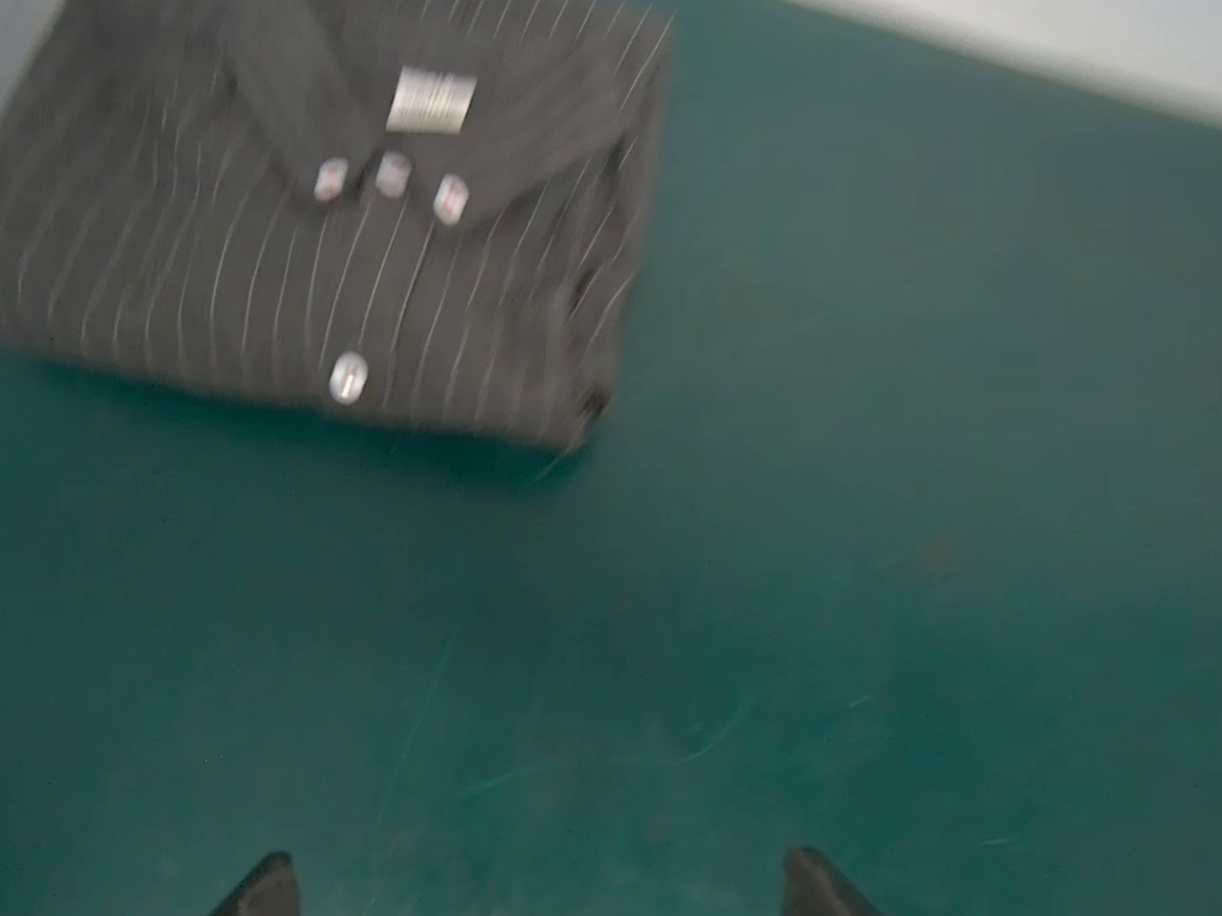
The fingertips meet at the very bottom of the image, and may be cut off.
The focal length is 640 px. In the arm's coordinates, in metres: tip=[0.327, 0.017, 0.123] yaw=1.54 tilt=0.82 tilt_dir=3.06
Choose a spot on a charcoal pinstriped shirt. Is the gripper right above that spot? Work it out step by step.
Charcoal pinstriped shirt: pixel (221, 239)
Where the gripper would land: (517, 842)
Gap right in the image: about -0.107 m
Gap up in the image: about 0.188 m
Image right, in the arm's axes = (cos(yaw), sin(yaw)) = (cos(1.54), sin(1.54)) = (0.031, 1.000)
Image up, in the arm's axes = (-sin(yaw), cos(yaw)) = (-1.000, 0.031)
Move = gap right * image right + gap up * image up = -0.107 * (0.031, 1.000) + 0.188 * (-1.000, 0.031) = (-0.191, -0.101) m
Goal = tip + move = (0.327, 0.017) + (-0.191, -0.101) = (0.136, -0.084) m
Length of the move = sqrt((-0.191)^2 + (-0.101)^2) = 0.216 m
Lined up (within 0.02 m)? 0.216 >= 0.02, so no
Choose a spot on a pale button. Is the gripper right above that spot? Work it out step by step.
Pale button: pixel (349, 378)
Where the gripper would land: (517, 842)
Gap right in the image: about -0.060 m
Gap up in the image: about 0.141 m
Image right, in the arm's axes = (cos(yaw), sin(yaw)) = (cos(1.54), sin(1.54)) = (0.031, 1.000)
Image up, in the arm's axes = (-sin(yaw), cos(yaw)) = (-1.000, 0.031)
Move = gap right * image right + gap up * image up = -0.060 * (0.031, 1.000) + 0.141 * (-1.000, 0.031) = (-0.143, -0.056) m
Goal = tip + move = (0.327, 0.017) + (-0.143, -0.056) = (0.184, -0.039) m
Length of the move = sqrt((-0.143)^2 + (-0.056)^2) = 0.154 m
Lined up (within 0.02 m)? 0.154 >= 0.02, so no
